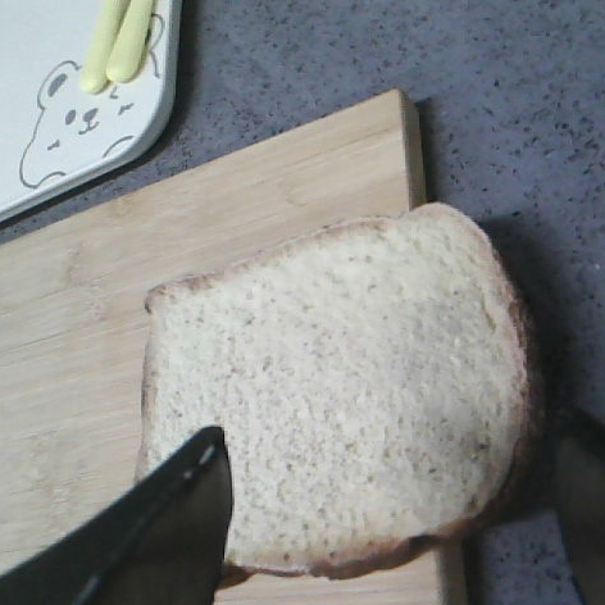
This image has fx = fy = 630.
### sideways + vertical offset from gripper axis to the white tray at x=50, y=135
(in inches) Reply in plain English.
Correction is 8.1 inches left and 1.0 inches up.

